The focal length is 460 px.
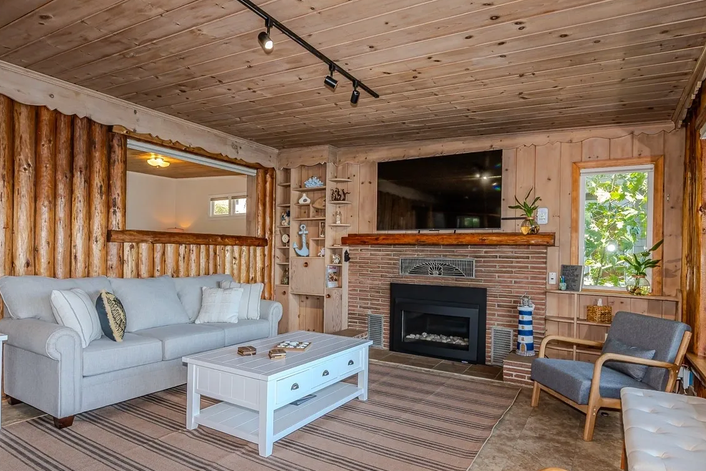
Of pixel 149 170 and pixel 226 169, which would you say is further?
pixel 149 170

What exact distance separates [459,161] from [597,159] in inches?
53.6

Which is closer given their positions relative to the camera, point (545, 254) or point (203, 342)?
point (203, 342)

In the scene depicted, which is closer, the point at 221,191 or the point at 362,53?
the point at 362,53

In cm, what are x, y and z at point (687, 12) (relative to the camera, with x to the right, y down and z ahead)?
(174, -116, 247)

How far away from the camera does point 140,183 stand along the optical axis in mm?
7929

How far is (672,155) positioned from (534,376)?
2.57 m

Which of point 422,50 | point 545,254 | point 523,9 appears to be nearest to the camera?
point 523,9

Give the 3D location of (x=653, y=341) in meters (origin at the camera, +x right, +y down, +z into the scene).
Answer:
(2.01, 0.71, 3.12)

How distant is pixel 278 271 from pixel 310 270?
54 centimetres

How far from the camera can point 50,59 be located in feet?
10.7

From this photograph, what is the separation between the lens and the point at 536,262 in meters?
4.78

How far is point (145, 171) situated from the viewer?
25.8 feet

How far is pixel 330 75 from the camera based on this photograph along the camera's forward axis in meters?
3.25

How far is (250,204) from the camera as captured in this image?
19.4 feet

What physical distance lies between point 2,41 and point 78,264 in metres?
1.76

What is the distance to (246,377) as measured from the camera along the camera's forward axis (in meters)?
2.68

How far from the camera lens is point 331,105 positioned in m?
4.24

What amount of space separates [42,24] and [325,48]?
171cm

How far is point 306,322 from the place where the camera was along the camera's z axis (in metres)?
6.11

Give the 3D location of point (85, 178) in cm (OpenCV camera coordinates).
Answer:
(-233, -49, 391)

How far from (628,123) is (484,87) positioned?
1.80 m

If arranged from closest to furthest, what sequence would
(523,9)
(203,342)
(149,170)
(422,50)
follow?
(523,9)
(422,50)
(203,342)
(149,170)
